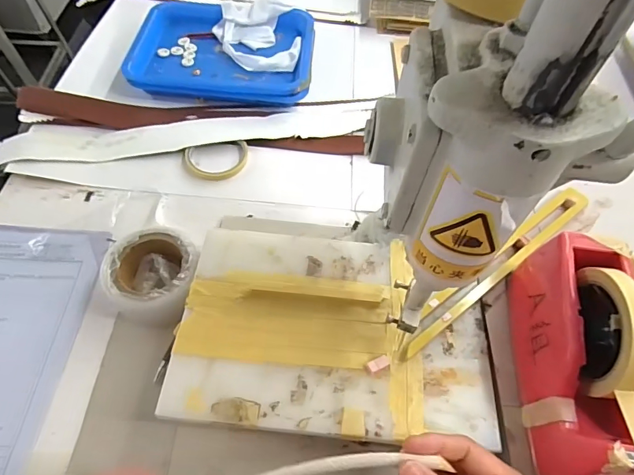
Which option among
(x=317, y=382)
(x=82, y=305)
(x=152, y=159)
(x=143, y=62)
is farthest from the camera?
(x=143, y=62)

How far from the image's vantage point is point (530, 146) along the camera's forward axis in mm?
179

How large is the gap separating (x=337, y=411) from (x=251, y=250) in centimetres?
18.5

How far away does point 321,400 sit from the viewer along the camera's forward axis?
374mm

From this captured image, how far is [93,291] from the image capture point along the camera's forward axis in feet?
1.575

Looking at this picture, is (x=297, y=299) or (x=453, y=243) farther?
(x=297, y=299)

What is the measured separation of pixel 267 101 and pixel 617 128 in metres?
0.539

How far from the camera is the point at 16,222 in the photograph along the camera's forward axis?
517 millimetres

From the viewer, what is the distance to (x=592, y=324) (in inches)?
13.39

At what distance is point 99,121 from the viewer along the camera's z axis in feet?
1.984

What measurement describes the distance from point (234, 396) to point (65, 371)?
0.195 metres

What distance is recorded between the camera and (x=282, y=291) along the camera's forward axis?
16.92 inches

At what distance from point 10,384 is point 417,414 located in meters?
0.395

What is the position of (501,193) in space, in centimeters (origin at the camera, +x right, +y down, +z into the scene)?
(9.0, -2.1, 20.4)

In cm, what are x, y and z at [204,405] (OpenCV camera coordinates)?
(-9.7, 14.6, 36.4)

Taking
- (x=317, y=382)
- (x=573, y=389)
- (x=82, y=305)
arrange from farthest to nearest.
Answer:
1. (x=82, y=305)
2. (x=317, y=382)
3. (x=573, y=389)

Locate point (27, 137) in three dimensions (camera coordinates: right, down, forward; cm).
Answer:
(-39.8, -13.7, 57.7)

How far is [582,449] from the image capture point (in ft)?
0.976

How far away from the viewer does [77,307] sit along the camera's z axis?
1.536ft

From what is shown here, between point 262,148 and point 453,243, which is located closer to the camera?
point 453,243

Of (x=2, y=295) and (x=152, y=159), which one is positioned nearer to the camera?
(x=2, y=295)

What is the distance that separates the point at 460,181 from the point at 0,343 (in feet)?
1.588

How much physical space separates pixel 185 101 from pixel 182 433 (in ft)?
1.556
